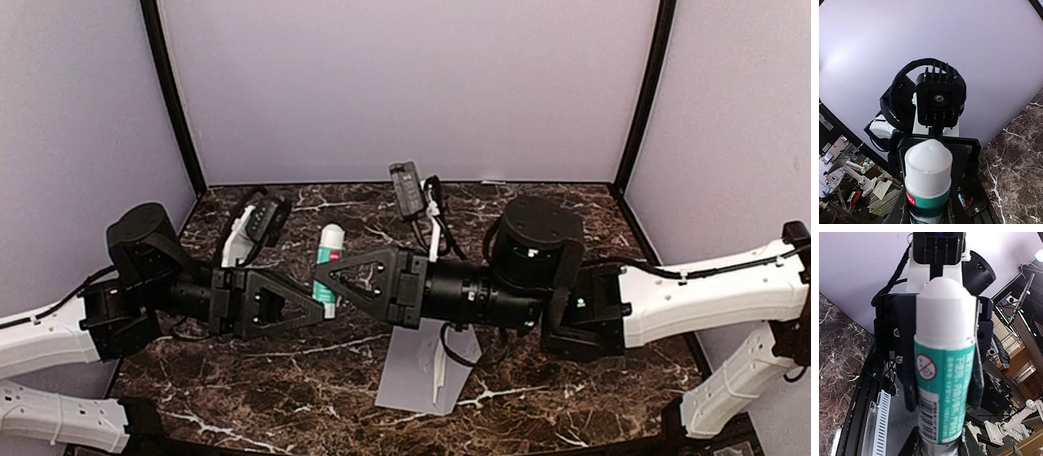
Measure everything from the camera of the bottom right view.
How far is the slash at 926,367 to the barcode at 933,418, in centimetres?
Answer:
2.6
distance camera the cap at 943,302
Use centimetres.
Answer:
5.0
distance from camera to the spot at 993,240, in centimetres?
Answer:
62.1
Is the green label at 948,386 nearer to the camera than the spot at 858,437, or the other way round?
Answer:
green label at 948,386
